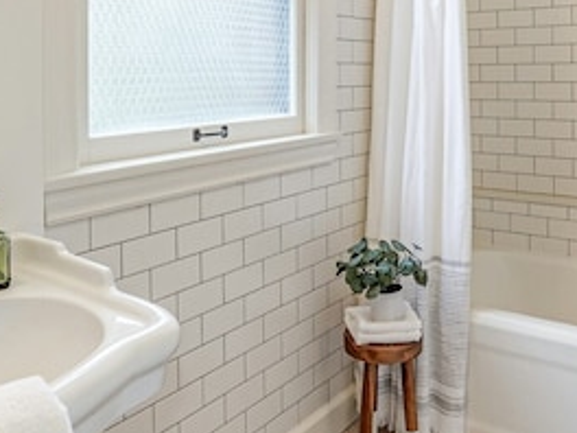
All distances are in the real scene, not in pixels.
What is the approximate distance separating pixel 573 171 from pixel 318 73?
4.49 feet

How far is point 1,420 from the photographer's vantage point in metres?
0.70

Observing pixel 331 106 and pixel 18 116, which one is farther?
pixel 331 106

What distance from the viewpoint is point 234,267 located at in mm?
1864

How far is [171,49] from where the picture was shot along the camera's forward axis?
170 centimetres

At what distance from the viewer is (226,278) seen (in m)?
1.84

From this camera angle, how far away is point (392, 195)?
89.5 inches

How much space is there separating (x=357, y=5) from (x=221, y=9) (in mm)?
631

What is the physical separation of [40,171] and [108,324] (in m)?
0.49

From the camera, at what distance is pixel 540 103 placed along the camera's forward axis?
2732mm

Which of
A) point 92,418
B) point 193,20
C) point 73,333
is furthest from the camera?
point 193,20

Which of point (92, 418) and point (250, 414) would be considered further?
point (250, 414)

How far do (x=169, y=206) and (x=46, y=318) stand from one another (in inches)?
22.9

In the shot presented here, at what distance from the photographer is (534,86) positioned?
2.73 m

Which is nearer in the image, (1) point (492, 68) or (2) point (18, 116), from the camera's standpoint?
(2) point (18, 116)

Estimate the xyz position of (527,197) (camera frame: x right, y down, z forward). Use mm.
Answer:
(1109, -97, 2828)

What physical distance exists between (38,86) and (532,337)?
5.45 feet

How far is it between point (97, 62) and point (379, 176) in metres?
1.14

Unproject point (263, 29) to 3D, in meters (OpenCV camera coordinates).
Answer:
(-0.08, -0.61, 1.96)

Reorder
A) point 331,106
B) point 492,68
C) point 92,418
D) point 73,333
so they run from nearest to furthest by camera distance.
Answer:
point 92,418 < point 73,333 < point 331,106 < point 492,68

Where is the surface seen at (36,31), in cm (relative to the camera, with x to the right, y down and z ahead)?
(-52, -39, 127)

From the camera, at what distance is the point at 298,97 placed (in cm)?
210

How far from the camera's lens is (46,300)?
1.10 m
